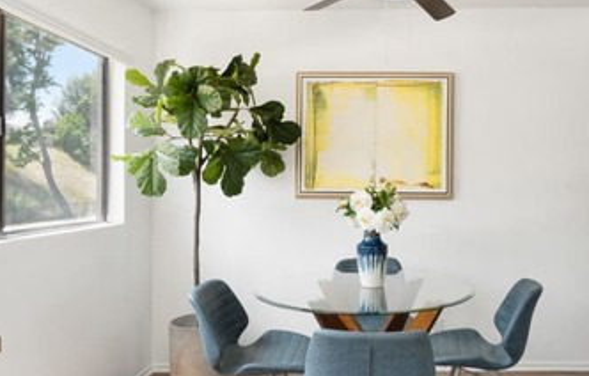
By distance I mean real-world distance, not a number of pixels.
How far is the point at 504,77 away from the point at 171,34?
2.48 metres

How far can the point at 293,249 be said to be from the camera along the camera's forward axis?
3821mm

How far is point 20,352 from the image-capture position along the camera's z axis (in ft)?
8.44

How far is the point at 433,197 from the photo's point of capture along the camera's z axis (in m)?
3.64

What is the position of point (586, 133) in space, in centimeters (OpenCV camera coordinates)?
(213, -40, 348)

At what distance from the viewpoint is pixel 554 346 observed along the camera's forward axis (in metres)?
3.51

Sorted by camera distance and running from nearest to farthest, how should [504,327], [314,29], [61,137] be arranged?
[504,327] < [61,137] < [314,29]

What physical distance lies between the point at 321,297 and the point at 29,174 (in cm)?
165

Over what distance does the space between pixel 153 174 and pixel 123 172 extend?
16.6 inches

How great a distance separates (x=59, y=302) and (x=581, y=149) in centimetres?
345

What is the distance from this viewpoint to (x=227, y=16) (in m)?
3.94

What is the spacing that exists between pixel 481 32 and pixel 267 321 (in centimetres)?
265

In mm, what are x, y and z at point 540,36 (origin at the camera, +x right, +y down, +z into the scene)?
(1802, -1112, 3539)

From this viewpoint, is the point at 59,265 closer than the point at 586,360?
Yes

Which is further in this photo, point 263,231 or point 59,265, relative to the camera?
point 263,231

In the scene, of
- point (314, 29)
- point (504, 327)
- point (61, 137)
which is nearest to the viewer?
point (504, 327)

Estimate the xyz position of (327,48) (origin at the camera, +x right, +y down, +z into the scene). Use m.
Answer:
(0.26, -1.03, 3.81)

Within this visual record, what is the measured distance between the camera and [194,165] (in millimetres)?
3268

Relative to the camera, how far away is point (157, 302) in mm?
4003

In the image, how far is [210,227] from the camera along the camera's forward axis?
3.92m

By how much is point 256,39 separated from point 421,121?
1.36m

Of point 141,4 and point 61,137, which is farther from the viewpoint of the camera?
point 141,4

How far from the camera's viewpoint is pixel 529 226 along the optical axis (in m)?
3.54
